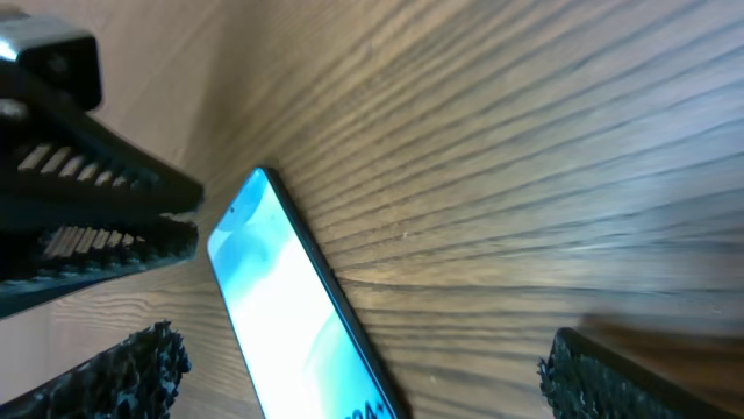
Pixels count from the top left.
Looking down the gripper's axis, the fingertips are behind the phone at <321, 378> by 0.050 m.
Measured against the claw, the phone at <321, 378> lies left.
